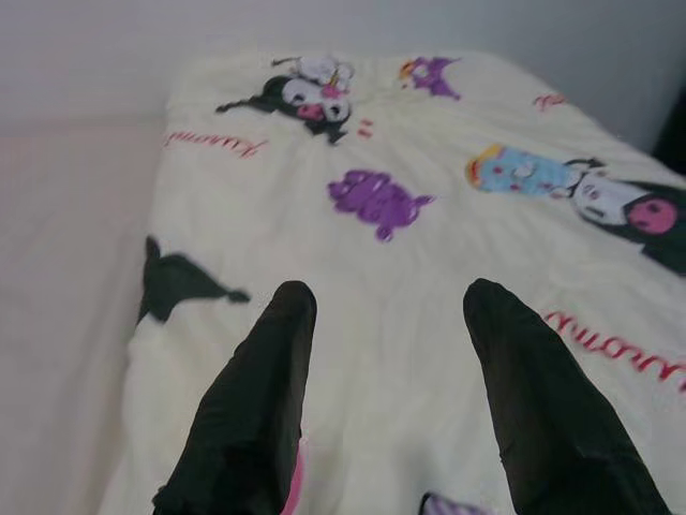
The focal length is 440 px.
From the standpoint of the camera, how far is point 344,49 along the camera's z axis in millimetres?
791

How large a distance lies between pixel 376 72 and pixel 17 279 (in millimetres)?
615

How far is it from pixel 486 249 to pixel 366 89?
1.416 feet

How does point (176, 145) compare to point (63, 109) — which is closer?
point (176, 145)

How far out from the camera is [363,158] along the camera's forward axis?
0.567 metres

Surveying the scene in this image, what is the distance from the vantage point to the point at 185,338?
335 millimetres

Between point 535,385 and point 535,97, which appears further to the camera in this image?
point 535,97

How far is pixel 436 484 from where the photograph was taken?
24.7cm

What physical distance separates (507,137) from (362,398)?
46.3 centimetres

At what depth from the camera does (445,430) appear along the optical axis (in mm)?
274

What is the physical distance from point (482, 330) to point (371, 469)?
19.6 centimetres

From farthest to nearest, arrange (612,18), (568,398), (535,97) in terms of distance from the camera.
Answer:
(612,18)
(535,97)
(568,398)

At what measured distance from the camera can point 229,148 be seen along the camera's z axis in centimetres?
57.7

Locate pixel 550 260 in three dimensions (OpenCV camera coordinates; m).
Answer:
(0.194, 0.003, 0.414)

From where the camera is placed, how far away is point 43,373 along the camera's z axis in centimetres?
37.5

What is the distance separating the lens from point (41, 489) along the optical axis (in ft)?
0.995

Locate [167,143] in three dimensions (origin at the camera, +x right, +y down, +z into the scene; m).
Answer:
(-0.251, -0.160, 0.611)

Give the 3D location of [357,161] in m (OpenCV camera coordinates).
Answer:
(0.014, -0.122, 0.557)

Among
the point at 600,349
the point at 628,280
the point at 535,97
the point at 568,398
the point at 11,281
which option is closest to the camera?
the point at 568,398

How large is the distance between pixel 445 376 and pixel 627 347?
149 millimetres

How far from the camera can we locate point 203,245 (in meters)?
0.416

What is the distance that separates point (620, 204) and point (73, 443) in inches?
22.24
